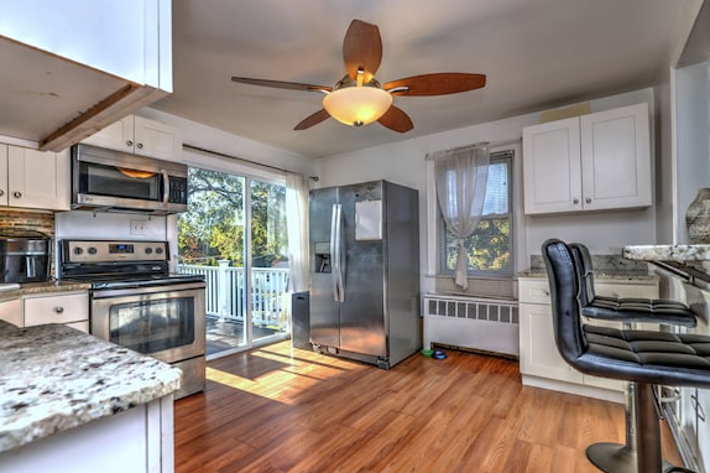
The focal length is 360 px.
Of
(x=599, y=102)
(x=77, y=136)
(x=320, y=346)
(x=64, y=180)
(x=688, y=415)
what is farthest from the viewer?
(x=320, y=346)

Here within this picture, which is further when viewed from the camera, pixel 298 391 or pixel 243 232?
pixel 243 232

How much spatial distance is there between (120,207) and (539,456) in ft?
9.98

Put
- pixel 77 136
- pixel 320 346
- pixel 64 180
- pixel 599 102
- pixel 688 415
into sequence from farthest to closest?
pixel 320 346 > pixel 599 102 > pixel 64 180 > pixel 688 415 > pixel 77 136

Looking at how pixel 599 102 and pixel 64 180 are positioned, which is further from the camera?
pixel 599 102

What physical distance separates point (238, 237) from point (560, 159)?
3097 mm

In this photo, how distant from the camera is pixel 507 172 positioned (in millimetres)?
3517

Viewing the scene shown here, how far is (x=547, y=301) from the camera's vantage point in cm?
266

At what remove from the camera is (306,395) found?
2.63 meters

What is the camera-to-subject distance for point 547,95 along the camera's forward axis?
299 cm

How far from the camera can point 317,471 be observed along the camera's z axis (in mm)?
1762

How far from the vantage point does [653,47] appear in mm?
2318

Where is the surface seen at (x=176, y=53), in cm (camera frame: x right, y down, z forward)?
(-110, -112, 224)

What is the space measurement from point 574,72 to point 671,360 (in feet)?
7.83

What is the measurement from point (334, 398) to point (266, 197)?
2433mm

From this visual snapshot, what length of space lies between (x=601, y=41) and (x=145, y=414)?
2896mm

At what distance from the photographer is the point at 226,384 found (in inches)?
112

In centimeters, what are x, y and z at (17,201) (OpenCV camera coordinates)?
(-207, -21, 220)

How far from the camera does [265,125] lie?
140 inches

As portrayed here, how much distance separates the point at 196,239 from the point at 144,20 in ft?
9.89

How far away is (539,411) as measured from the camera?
236 cm

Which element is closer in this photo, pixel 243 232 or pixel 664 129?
pixel 664 129

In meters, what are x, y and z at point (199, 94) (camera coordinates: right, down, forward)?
(-1.22, -1.10, 2.84)
